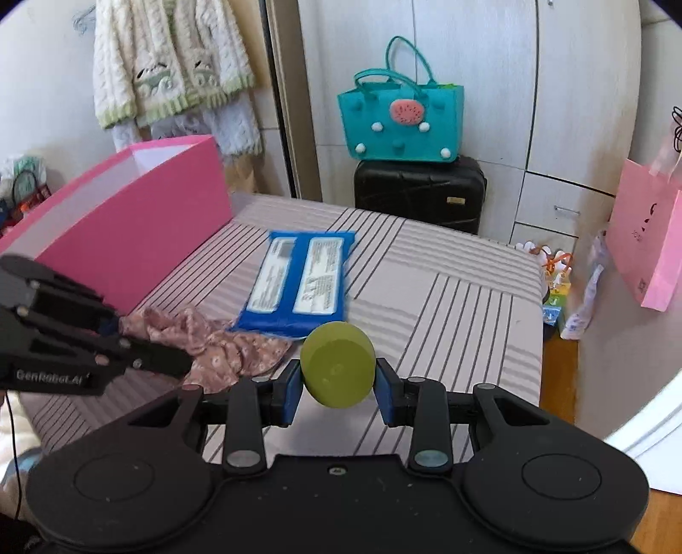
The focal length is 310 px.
1. quick q: the pink box seen at (x=141, y=222) under 20 centimetres from the cam?
a) Yes
b) No
b) No
2. The green sponge seen at (x=338, y=370) or the worktop seen at (x=448, y=290), farther from camera?
a) the worktop
b) the green sponge
a) the worktop
3. distance from the wipes pack seen at (x=301, y=284) to the worktop seen at (x=448, y=290)?
a) 12 centimetres
b) 25 centimetres
a) 12 centimetres
